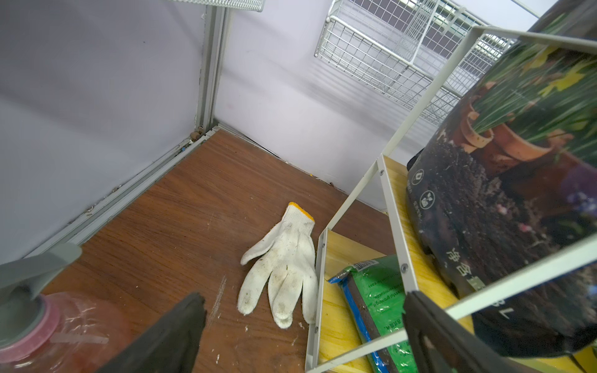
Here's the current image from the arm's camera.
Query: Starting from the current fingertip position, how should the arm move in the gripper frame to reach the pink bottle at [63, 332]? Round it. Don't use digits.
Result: left: seventeen centimetres, down: seven centimetres and forward: three centimetres
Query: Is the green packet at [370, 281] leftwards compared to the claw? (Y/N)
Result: N
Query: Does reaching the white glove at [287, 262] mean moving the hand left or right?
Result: left
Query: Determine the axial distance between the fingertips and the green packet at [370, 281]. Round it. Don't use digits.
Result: thirteen centimetres
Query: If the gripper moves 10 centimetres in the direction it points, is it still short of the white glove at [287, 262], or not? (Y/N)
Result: Y
